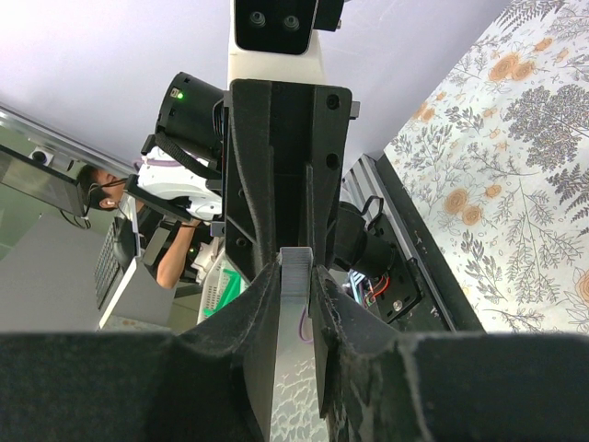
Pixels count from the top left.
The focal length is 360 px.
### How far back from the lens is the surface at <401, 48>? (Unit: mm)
669 millimetres

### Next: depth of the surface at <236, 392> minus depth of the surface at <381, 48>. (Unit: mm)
-613 millimetres

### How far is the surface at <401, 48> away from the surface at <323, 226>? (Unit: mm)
626 millimetres

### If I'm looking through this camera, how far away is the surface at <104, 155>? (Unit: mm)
716 millimetres

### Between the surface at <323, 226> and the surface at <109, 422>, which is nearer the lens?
The surface at <109, 422>

